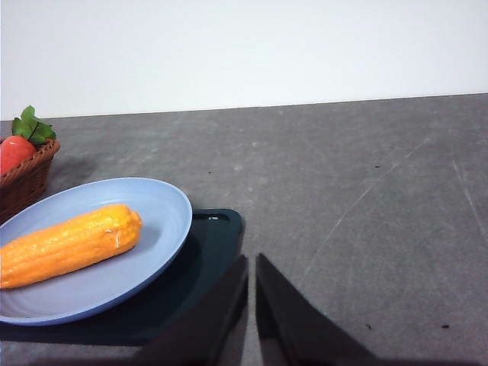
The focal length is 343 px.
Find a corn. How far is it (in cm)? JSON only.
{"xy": [67, 245], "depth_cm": 29.2}
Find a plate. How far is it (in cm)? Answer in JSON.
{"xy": [165, 205], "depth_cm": 37.6}
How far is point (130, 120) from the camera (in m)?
0.713
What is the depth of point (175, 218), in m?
0.357
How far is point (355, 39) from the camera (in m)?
0.623
